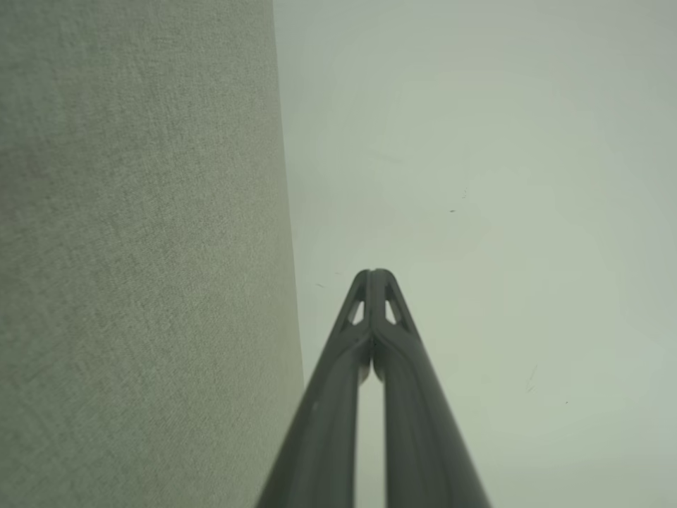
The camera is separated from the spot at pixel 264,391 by 0.32 m.
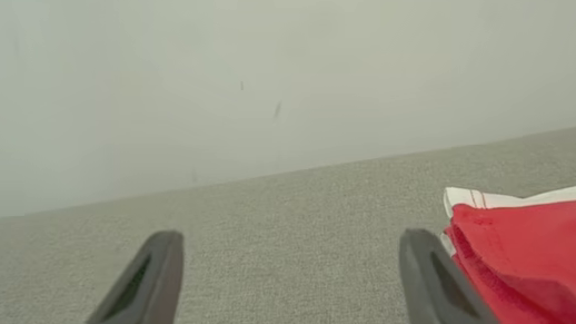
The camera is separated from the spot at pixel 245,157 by 0.63 m.
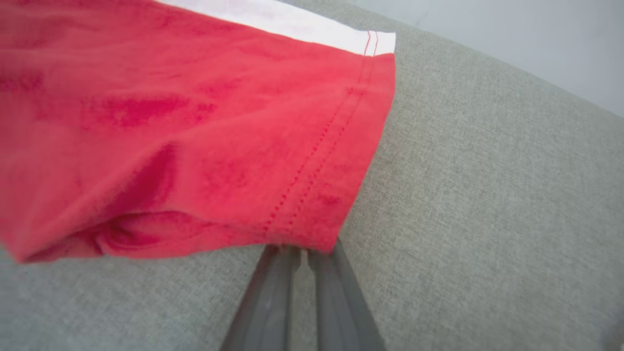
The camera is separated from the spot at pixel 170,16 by 0.14 m.
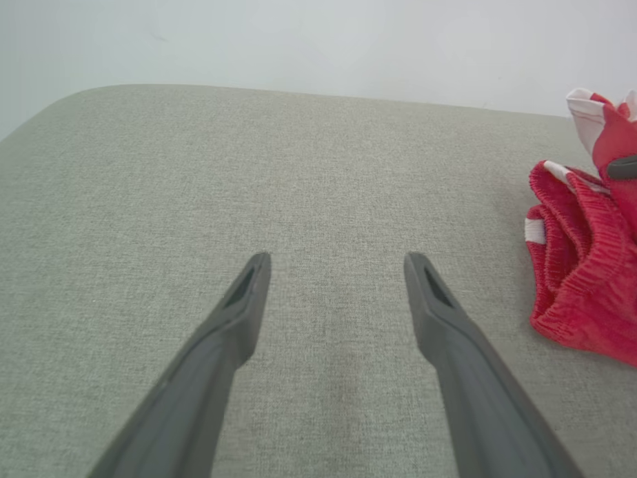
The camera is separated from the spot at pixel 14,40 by 0.51 m.
